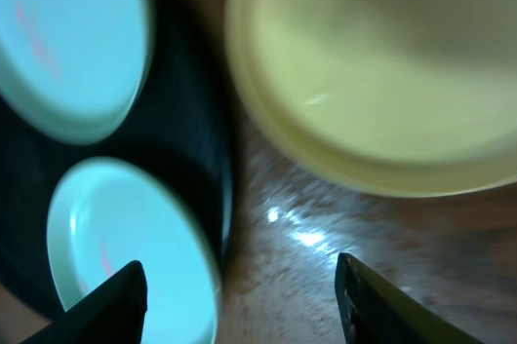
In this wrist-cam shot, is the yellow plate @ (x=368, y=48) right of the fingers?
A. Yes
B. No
A. Yes
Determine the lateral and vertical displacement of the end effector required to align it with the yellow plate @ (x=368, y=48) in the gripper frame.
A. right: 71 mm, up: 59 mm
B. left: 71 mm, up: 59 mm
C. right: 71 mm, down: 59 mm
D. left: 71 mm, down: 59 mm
A. right: 71 mm, up: 59 mm
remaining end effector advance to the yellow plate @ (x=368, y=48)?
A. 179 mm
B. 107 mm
B. 107 mm
